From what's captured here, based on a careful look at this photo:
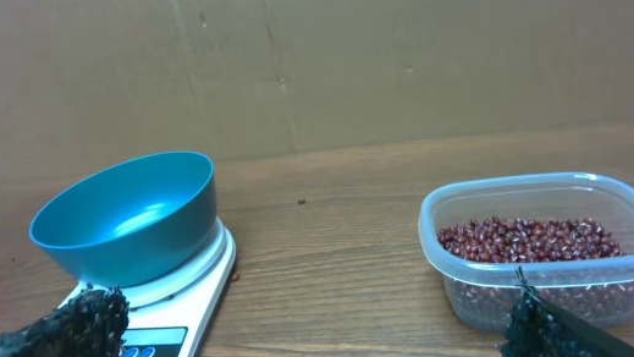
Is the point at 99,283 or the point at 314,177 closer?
the point at 99,283

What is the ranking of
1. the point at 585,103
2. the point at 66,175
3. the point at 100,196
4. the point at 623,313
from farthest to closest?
the point at 66,175 > the point at 585,103 > the point at 100,196 > the point at 623,313

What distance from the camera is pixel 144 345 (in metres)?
0.315

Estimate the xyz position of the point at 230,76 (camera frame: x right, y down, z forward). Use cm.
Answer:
(-13.4, -15.8, 61.1)

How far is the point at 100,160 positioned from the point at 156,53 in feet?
0.797

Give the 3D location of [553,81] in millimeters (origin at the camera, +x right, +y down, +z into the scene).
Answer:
(329, -135, 540)

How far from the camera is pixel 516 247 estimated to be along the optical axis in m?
0.307

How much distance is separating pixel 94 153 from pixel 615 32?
2.726 ft

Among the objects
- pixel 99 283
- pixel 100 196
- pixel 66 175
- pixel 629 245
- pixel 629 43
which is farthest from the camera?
pixel 66 175

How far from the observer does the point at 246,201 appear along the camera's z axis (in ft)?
1.759

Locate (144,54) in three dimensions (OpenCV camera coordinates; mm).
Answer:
(-270, -195, 616)

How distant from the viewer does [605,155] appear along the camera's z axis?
18.62 inches

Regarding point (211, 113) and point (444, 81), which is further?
point (211, 113)

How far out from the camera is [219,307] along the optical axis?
36.6cm

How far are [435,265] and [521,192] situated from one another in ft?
0.396

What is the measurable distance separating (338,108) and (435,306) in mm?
360

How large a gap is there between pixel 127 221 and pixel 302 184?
0.730 ft

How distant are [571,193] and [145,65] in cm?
59.9

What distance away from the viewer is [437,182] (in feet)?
1.603

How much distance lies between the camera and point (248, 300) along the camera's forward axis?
36.7cm

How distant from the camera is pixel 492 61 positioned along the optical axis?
0.541 m

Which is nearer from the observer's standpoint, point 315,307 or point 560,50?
point 315,307

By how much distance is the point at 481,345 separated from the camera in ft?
0.929
